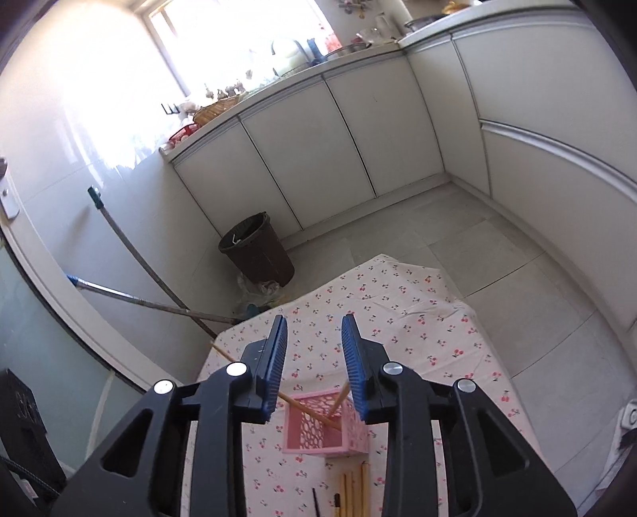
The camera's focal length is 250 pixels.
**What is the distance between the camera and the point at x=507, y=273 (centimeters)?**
The depth is 60.0 centimeters.

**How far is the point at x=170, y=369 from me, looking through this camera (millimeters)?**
I'd say 602 millimeters.

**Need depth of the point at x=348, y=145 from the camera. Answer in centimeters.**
I'd estimate 99.1 centimeters.

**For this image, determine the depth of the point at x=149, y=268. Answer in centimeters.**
59.0 centimeters or so.

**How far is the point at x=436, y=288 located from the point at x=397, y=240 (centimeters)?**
It's about 55.9 centimeters.

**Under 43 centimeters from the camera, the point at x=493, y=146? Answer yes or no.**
No.

